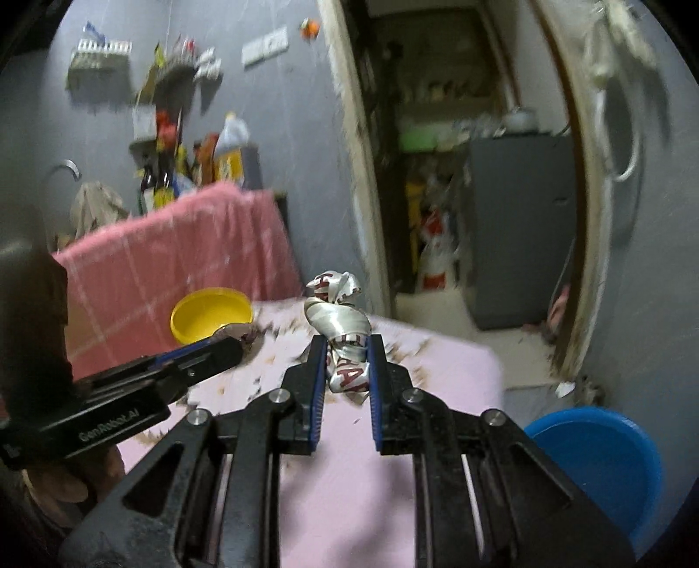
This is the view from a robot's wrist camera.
1. Is the point at <516, 99> nearer the camera than the point at <371, 285> is? (Y/N)
N
2. Is the point at <258, 168> nearer the camera than the point at <222, 358> is? (Y/N)
N
3. Is the point at <421, 250> nearer the camera than the point at <234, 106> is? (Y/N)
N
4. The point at <308, 443> is how far from the camera (inches)? Number only.
2.5
5. Give the 3D distance separating the point at <421, 250> and the point at <258, 168>. Measure in inches. Number only.
47.6
